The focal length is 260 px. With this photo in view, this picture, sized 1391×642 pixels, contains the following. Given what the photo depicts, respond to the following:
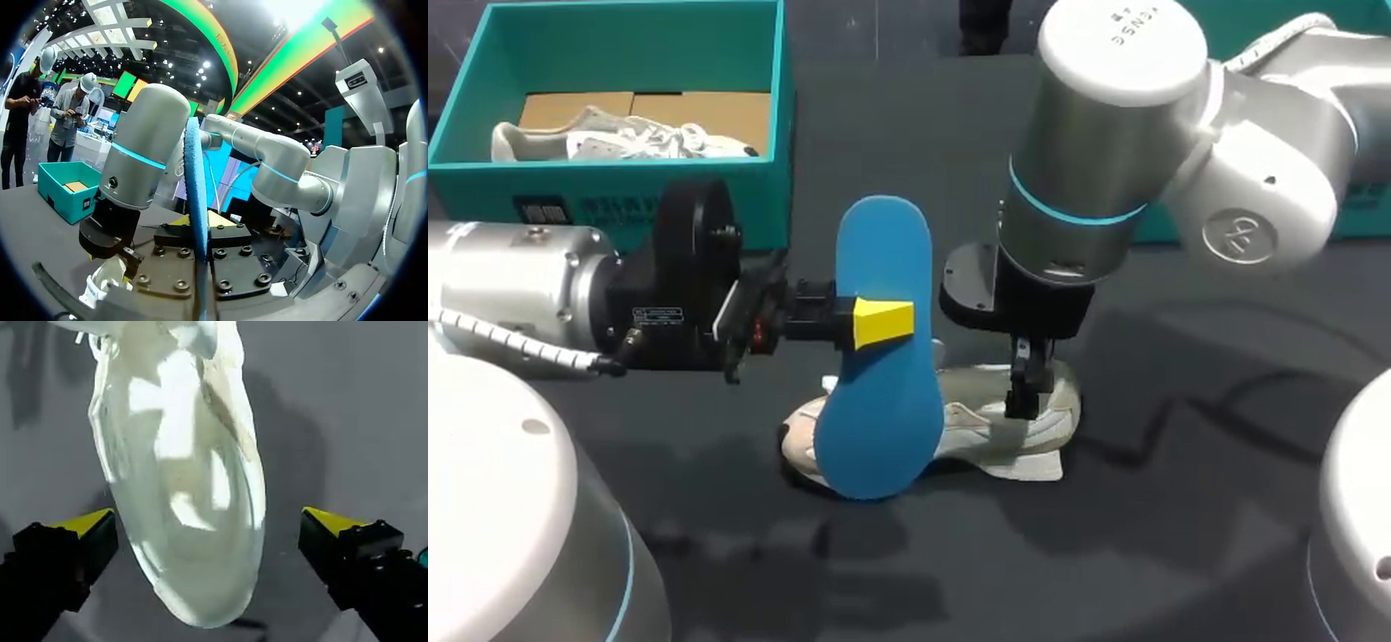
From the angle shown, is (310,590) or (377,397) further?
(310,590)

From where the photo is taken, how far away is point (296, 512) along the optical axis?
0.756ft

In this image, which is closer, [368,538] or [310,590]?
[368,538]

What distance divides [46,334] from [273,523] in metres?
0.286

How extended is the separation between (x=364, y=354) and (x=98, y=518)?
0.893ft

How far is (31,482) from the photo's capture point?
20.9 cm

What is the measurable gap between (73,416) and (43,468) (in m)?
0.061

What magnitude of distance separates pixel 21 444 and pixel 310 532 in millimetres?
256

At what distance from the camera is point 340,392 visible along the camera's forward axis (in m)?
0.215

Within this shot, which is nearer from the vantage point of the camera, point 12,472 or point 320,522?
point 320,522

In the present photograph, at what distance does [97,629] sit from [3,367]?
30.6cm

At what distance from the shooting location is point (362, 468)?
229 mm

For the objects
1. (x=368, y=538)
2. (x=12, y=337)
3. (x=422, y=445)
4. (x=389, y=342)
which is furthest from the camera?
(x=422, y=445)

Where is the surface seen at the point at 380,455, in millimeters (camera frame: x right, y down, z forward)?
(173, -17, 229)

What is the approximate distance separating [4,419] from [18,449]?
0.037 m

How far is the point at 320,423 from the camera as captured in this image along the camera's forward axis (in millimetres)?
219

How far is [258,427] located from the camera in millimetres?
215

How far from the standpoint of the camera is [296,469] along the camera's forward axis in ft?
0.734

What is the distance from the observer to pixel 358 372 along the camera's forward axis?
0.213 m

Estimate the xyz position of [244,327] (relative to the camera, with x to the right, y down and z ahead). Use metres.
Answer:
(0.028, -0.135, 0.199)

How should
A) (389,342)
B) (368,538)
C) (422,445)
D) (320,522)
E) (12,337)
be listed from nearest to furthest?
1. (368,538)
2. (320,522)
3. (12,337)
4. (389,342)
5. (422,445)

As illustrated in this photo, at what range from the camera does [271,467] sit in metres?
0.222

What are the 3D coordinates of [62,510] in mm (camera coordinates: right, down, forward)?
(-142, 34, 216)
